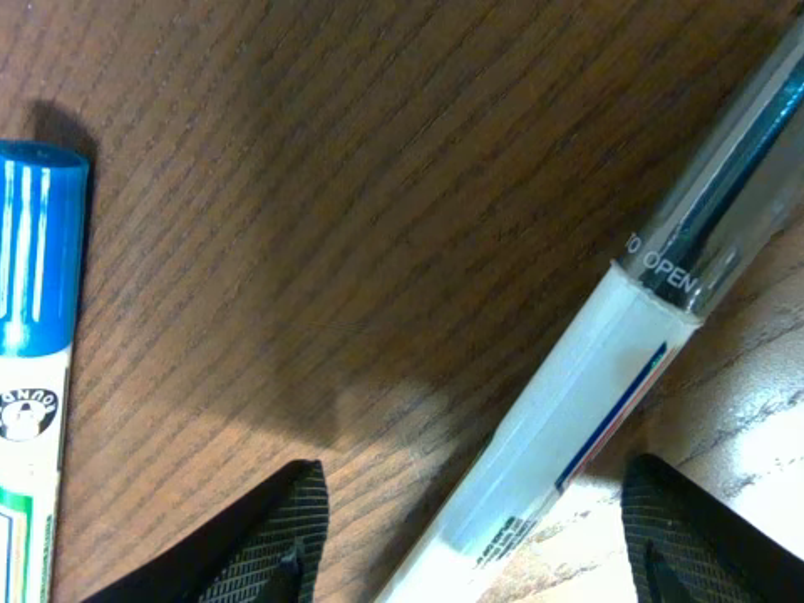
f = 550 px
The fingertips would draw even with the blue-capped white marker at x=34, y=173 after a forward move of 18 mm.
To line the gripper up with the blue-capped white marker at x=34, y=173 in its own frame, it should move 73 mm left and 53 mm up.
